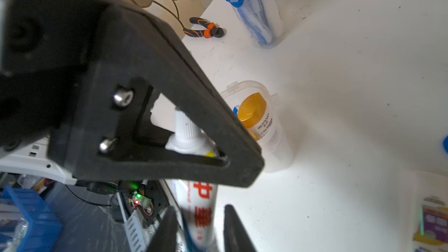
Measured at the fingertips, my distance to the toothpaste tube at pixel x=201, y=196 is 0.01m.
